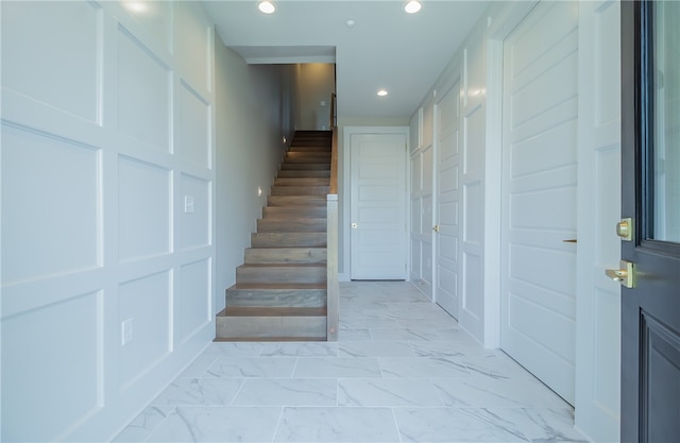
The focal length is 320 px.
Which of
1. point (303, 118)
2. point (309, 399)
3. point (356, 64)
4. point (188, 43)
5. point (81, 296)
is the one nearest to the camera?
point (81, 296)

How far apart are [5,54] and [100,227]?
0.66 m

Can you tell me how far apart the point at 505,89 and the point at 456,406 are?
2.07 metres

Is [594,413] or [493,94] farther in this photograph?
[493,94]

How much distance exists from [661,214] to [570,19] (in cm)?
133

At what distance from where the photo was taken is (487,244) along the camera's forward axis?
7.82 ft

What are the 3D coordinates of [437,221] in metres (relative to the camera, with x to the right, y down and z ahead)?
(1.10, 0.00, 3.65)

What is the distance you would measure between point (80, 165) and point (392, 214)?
168 inches

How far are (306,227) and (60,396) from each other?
113 inches

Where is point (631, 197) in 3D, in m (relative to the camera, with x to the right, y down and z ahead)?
(0.81, -0.07, 0.90)

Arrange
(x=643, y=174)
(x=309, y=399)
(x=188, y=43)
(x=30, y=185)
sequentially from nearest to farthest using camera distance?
1. (x=643, y=174)
2. (x=30, y=185)
3. (x=309, y=399)
4. (x=188, y=43)

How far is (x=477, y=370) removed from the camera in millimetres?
2076

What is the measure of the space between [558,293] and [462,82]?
191cm

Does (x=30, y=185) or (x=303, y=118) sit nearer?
(x=30, y=185)

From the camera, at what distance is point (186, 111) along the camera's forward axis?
221 centimetres

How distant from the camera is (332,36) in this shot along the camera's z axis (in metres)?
2.75

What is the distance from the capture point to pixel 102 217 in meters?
1.38

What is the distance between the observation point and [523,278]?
2.10 meters

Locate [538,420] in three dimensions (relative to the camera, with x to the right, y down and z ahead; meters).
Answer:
(0.96, 0.96, 1.56)

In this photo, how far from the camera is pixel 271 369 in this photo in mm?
2113

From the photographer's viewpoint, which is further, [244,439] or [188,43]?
[188,43]

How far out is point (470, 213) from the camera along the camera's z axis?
8.80 feet

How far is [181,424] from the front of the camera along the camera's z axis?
1.54m
